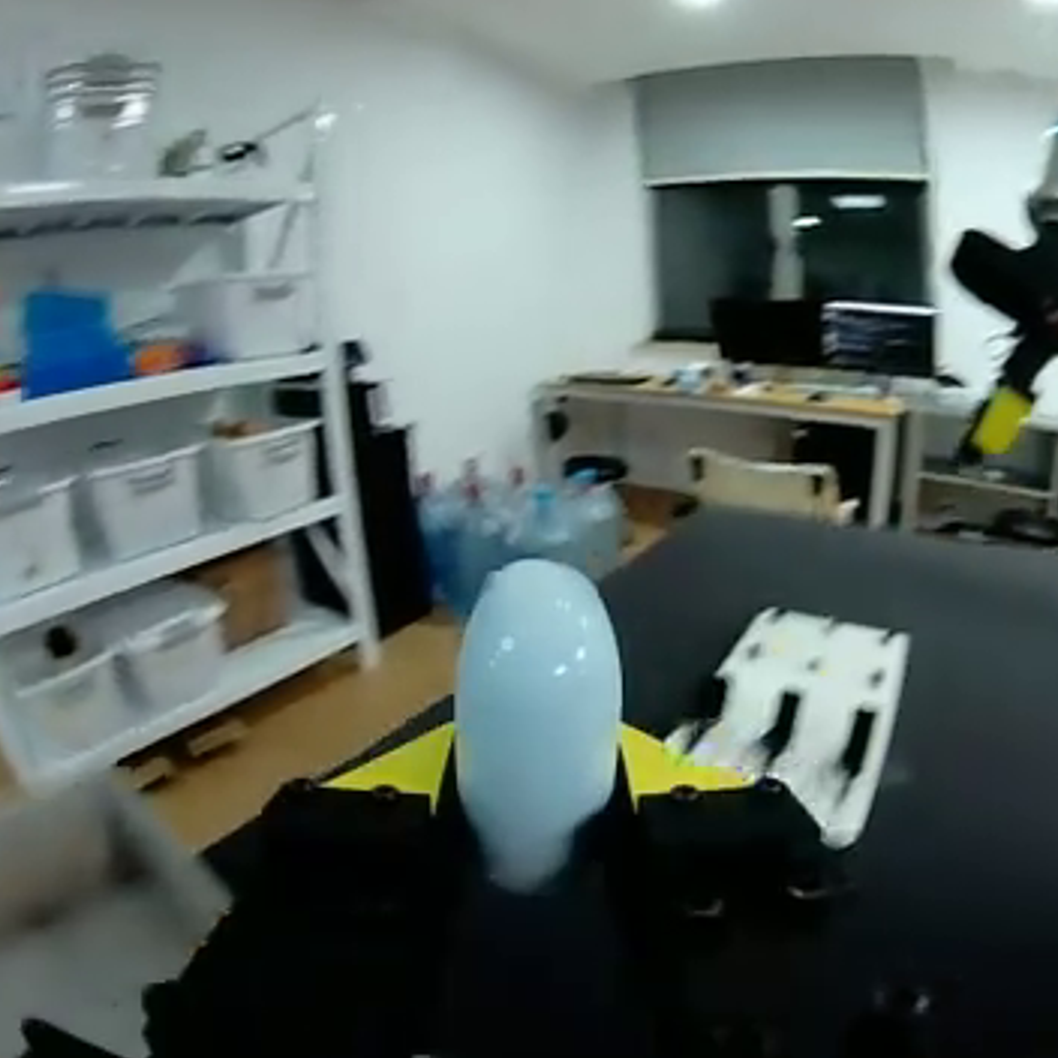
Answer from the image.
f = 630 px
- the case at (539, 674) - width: 1.0 inches
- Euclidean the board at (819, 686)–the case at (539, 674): 19.2 inches
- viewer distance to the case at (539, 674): 3.4 inches
